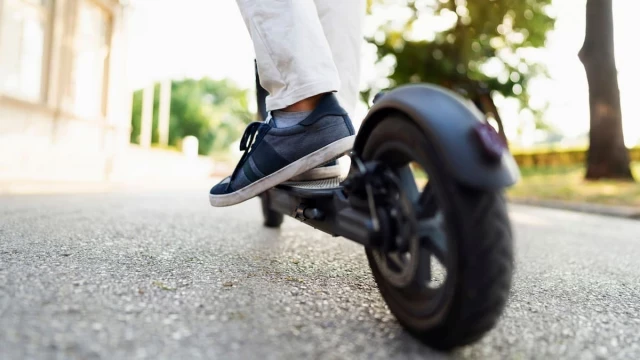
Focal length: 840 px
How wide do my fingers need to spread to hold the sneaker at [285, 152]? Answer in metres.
0.09
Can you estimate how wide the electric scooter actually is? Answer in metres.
0.42
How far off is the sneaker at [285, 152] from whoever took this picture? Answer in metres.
1.28
